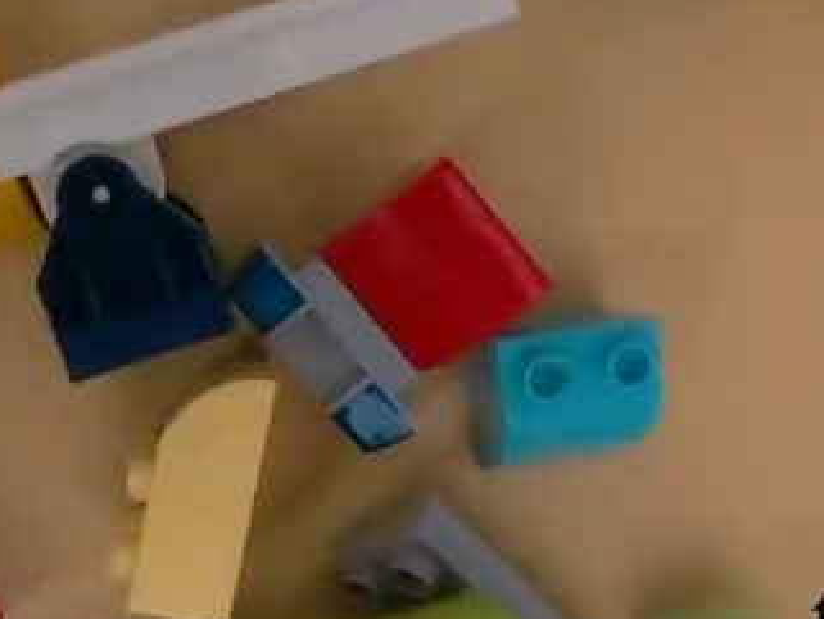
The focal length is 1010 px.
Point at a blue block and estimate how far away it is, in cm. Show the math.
Location: (558, 391)
Endpoints: (470, 405), (661, 376)
Size in the image = sqrt((661 - 470)^2 + (405 - 376)^2) = 193 px
True size ≈ 3.9 cm
Depth = focal length * true size / size in the image = 1010 * 3.9 / 193 = 20.4 cm
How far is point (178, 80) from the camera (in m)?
0.172
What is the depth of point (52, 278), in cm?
18.0
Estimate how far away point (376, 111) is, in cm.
21.6
